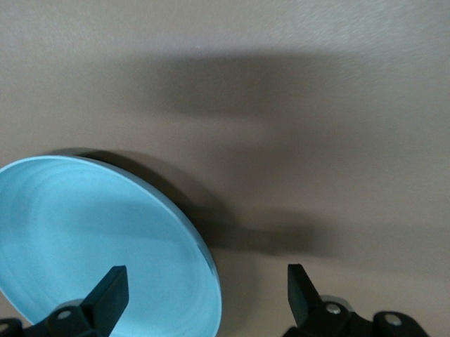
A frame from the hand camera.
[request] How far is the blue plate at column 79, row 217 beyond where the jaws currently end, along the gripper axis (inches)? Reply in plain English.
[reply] Along the gripper's pointing direction, the blue plate at column 79, row 217 lies ahead of the fingertips by 2.2 in.
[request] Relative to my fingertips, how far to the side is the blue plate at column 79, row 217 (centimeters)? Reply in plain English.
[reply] The lateral shift required before the jaws line up with the blue plate at column 79, row 217 is 10.7 cm left.
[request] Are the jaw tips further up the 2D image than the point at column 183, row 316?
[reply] Yes.
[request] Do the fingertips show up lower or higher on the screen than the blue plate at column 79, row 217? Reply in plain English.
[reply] In the picture, the fingertips appear lower than the blue plate at column 79, row 217.
